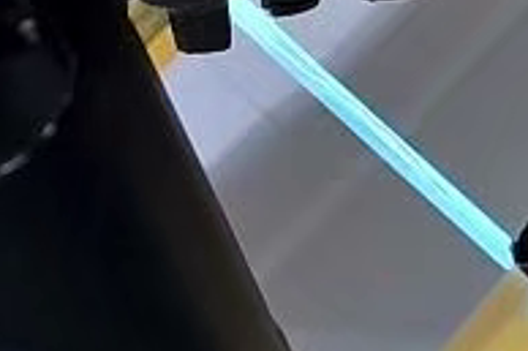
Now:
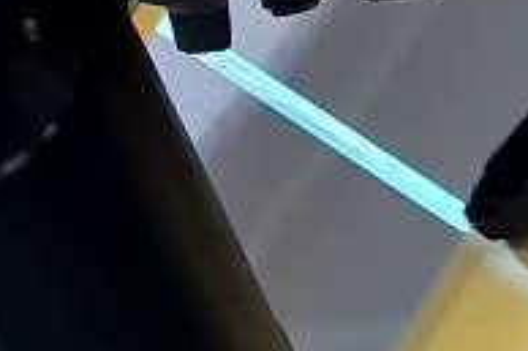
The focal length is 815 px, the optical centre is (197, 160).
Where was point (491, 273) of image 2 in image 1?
out of view
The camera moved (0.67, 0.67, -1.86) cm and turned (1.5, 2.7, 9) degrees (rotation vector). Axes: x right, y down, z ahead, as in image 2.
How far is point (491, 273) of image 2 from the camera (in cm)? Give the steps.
Match in image 1: out of view, so can't triangulate
Depth by eye ≈ 58.2 cm
